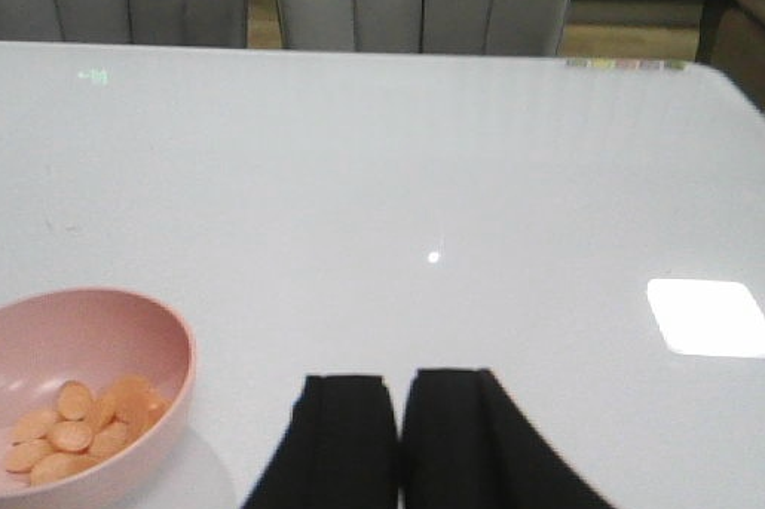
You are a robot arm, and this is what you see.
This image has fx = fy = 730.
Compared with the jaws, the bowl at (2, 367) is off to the left.
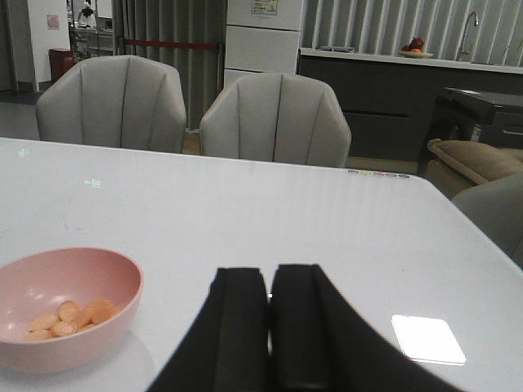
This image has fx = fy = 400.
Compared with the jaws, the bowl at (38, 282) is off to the left.
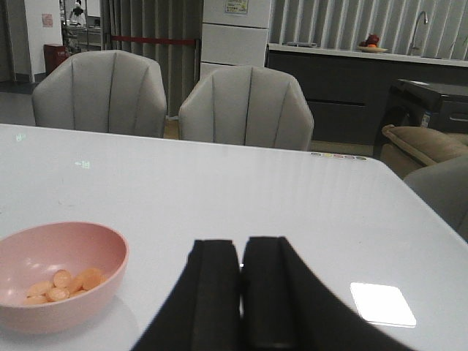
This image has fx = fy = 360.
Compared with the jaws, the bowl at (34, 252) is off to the left.
